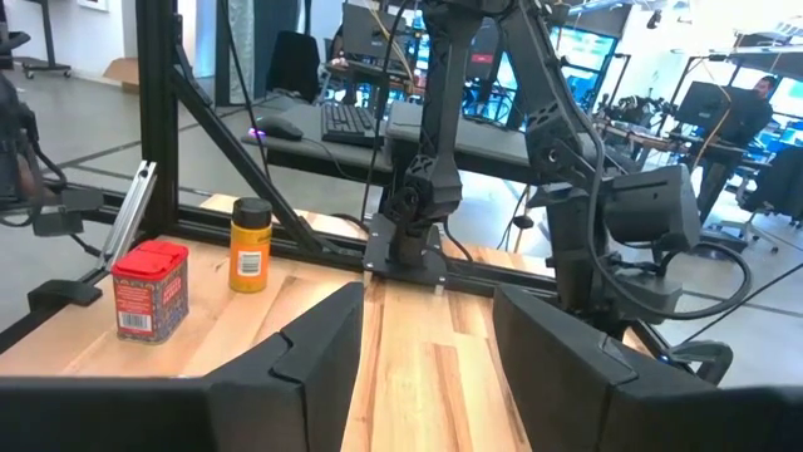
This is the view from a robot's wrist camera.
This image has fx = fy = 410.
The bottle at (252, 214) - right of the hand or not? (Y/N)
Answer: N
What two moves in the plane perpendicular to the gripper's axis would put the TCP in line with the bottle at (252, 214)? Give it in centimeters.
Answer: 18.1 to the left, then 9.4 down
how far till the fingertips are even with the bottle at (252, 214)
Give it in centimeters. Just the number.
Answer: 35.1
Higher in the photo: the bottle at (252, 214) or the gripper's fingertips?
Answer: the bottle at (252, 214)
